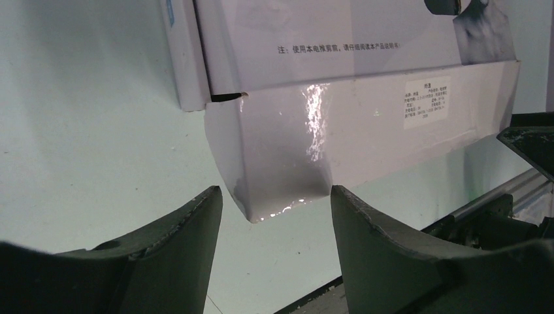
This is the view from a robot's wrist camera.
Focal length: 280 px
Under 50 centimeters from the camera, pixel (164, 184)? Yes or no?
yes

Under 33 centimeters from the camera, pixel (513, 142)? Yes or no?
yes

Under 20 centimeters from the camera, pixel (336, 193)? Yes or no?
yes

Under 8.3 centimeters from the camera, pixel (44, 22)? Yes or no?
no

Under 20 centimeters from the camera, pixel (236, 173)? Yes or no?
yes

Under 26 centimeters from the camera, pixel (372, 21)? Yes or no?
yes

